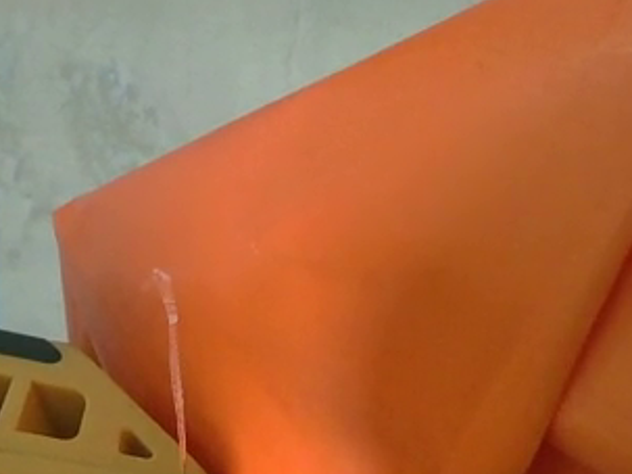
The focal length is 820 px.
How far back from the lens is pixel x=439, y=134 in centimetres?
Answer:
8.7 cm
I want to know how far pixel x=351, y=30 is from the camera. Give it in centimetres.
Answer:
30.9 cm
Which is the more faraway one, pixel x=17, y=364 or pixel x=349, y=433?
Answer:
pixel x=17, y=364
